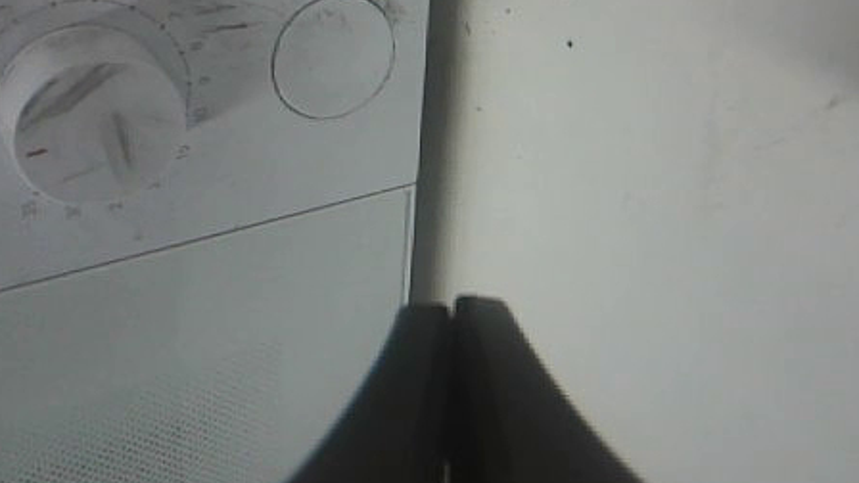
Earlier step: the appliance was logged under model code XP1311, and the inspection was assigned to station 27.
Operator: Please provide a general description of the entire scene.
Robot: A white appliance resembling a microwave occupies the left side of the view, with a dial and a round button on its upper panel. A plain, pale surface with a few small dark specks fills the right side. Two dark gripper fingers extend into the view from the bottom edge.
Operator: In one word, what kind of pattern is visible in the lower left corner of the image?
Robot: Dotted
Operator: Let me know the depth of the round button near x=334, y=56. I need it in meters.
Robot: About 0.251 meters.
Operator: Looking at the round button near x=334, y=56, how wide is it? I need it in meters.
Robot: About 0.035 meters.
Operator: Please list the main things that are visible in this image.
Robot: Appliance with a dial and round button, pale surface, dark gripper fingers
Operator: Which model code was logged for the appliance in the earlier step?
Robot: The model code logged for the appliance was XP1311.
